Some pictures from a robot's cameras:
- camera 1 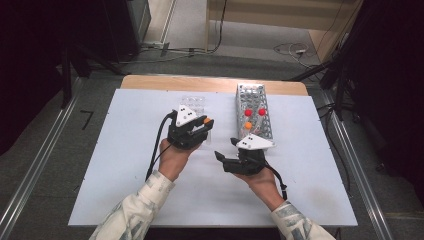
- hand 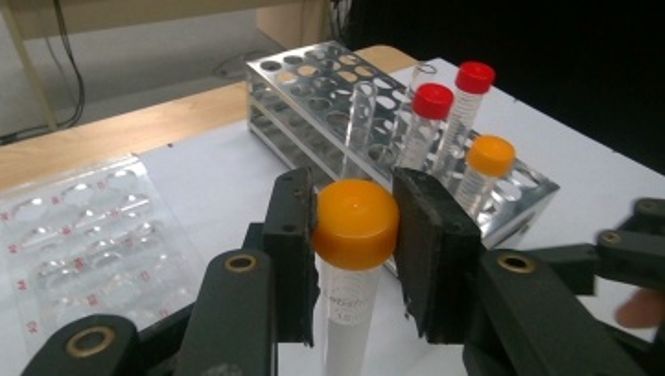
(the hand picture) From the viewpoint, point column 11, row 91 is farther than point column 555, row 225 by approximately 48.0 inches.
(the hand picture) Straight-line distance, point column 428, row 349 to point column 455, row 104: 6.1 inches.
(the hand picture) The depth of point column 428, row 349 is 10.0 inches.
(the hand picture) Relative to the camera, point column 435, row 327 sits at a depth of 3.2 inches.
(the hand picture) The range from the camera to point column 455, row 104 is 10.1 inches.
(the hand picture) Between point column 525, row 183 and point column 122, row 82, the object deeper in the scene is point column 122, row 82.
